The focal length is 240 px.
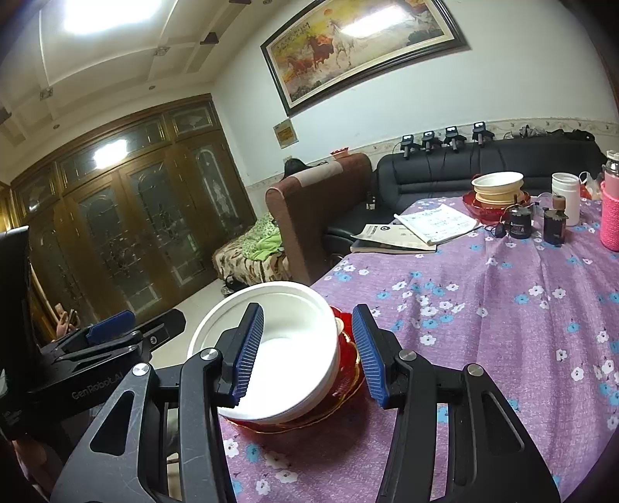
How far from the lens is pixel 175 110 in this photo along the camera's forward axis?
2470 millimetres

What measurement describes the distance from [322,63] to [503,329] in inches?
91.29

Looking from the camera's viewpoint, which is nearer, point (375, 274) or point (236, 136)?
point (375, 274)

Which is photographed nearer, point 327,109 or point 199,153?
point 327,109

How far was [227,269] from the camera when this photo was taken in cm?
244.7

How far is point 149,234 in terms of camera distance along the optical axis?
2453 millimetres

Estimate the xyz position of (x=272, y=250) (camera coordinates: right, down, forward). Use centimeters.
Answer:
(-26.3, -2.3, 186.9)

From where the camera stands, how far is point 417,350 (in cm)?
25.2

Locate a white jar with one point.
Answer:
(572, 205)

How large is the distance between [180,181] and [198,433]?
3.227m

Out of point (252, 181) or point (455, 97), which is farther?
point (252, 181)

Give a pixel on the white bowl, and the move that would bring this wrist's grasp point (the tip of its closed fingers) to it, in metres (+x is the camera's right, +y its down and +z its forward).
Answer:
[290,340], offset (-0.017, 0.057, 0.116)

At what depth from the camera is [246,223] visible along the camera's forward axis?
3421 millimetres

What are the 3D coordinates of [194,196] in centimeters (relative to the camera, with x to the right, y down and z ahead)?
(-146.5, -74.8, 284.8)

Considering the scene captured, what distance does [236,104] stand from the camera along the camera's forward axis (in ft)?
8.774

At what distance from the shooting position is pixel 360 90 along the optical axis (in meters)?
1.603

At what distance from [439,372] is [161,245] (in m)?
3.112

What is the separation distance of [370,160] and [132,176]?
267.2 cm

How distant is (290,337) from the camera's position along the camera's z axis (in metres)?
0.247
